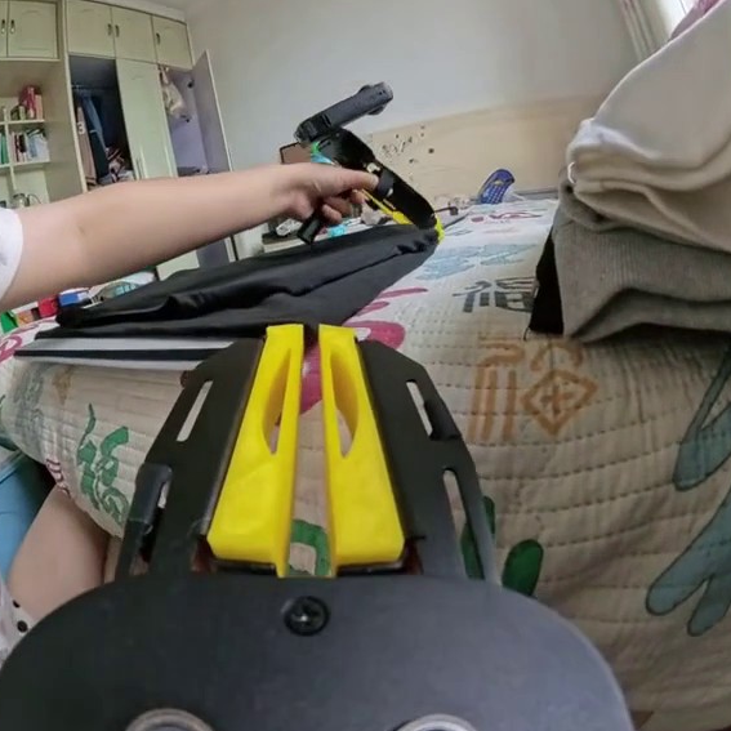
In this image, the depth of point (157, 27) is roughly 6.2 feet.
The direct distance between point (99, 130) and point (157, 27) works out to 3.9 feet.
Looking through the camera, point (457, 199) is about 6.3 feet away.
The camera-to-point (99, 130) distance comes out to 6.0 feet.
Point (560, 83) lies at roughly 5.4 feet from the camera.
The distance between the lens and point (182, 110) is 8.0 feet.
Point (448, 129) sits 6.6 feet from the camera.
